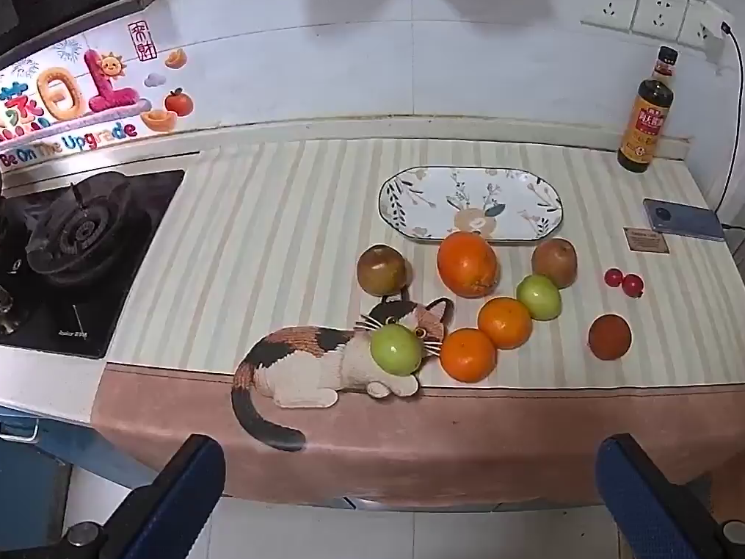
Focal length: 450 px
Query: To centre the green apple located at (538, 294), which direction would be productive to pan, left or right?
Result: right
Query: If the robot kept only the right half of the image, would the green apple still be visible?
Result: yes
